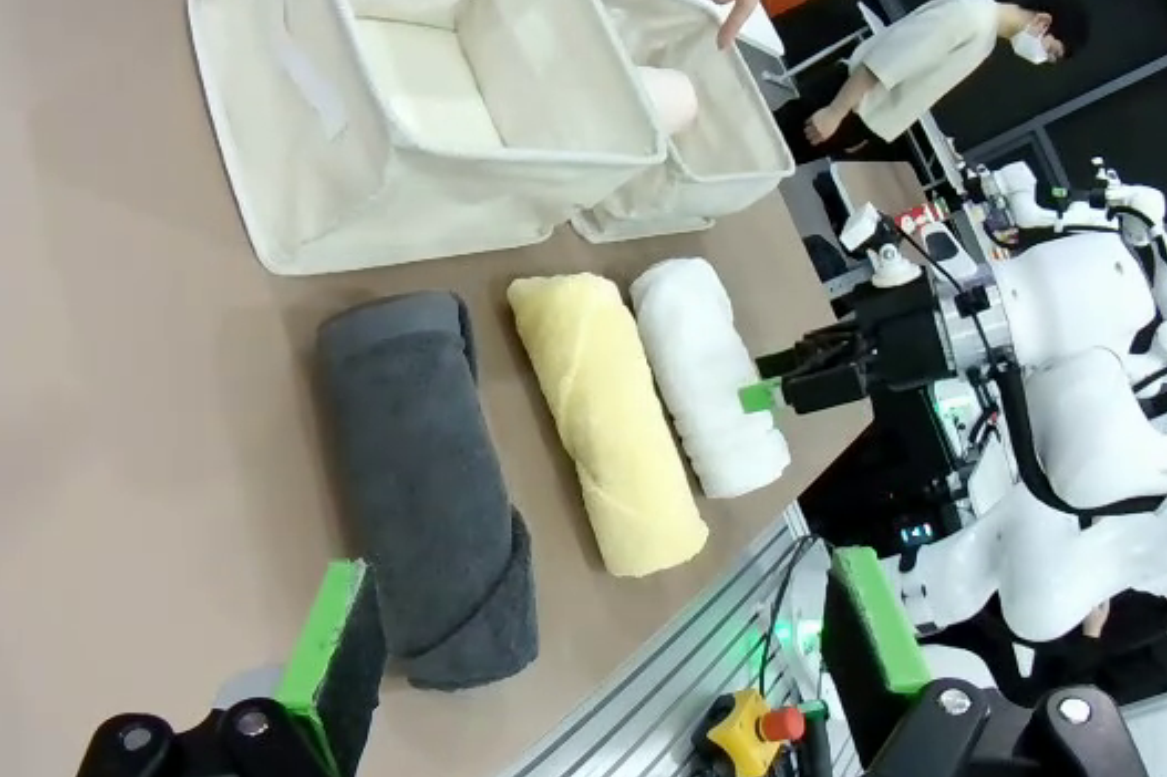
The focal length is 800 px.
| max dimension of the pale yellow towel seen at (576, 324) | 21.2 cm. |
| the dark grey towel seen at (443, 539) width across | 8.5 cm. |
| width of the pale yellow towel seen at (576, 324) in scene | 7.1 cm. |
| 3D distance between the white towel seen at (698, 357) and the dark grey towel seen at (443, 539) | 33.5 cm. |
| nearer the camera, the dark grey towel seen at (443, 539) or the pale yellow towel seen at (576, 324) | The dark grey towel. |
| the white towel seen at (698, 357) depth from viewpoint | 66.4 cm. |
